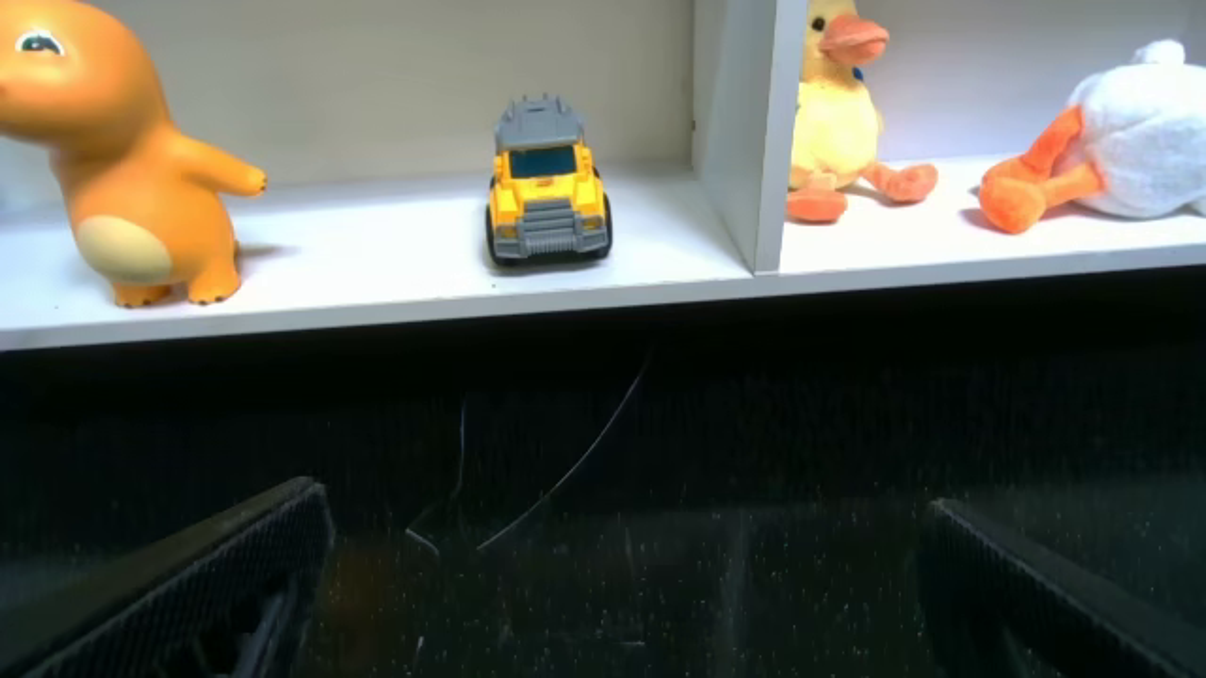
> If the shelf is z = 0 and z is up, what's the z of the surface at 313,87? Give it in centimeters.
6.6
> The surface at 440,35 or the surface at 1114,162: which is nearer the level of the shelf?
surface at 1114,162
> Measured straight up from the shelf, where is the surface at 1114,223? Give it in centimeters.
0.0
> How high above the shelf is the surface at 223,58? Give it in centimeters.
8.8
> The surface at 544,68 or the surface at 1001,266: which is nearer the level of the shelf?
surface at 1001,266
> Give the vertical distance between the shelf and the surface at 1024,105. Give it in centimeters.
3.0
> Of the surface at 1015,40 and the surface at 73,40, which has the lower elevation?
surface at 1015,40
